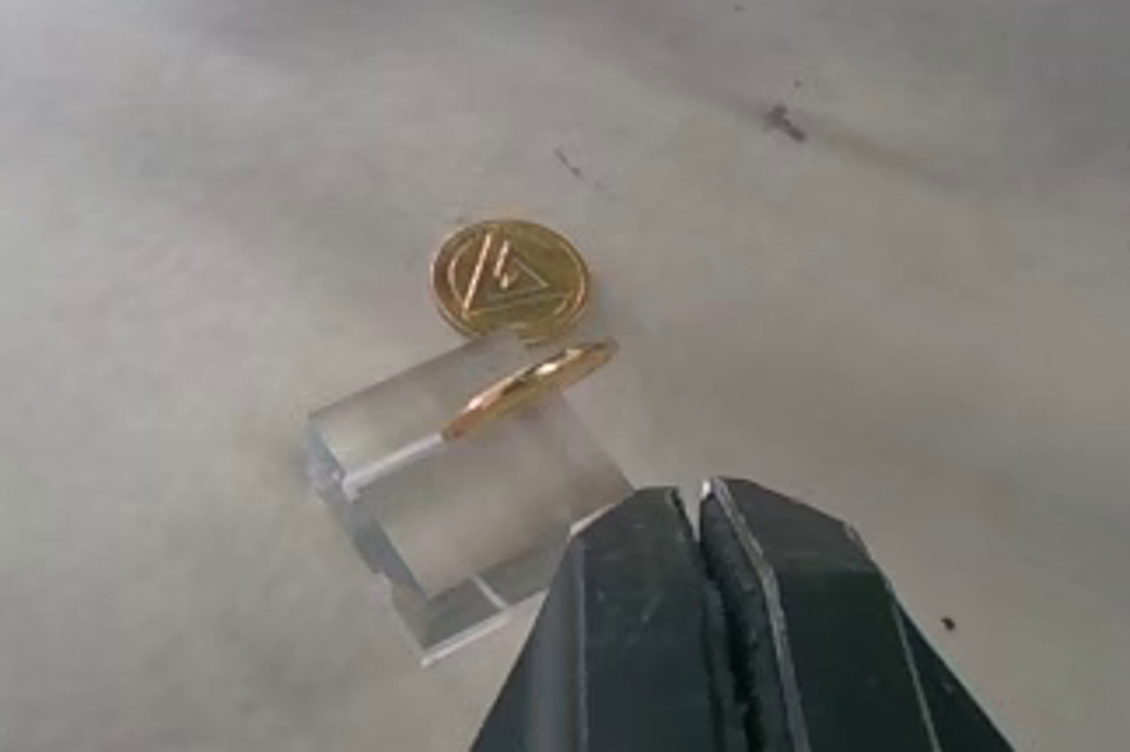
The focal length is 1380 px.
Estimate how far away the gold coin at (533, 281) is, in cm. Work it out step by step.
Real size ≈ 2.2 cm
Edge pixels: (432, 281), (589, 281)
Apparent size = 589 - 432 = 157 px
Distance from the camera = focal length * real size / apparent size = 1380 * 2.2 / 157 = 19.3 cm
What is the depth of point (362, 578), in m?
0.170
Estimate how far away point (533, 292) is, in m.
0.197
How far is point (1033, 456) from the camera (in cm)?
19.0
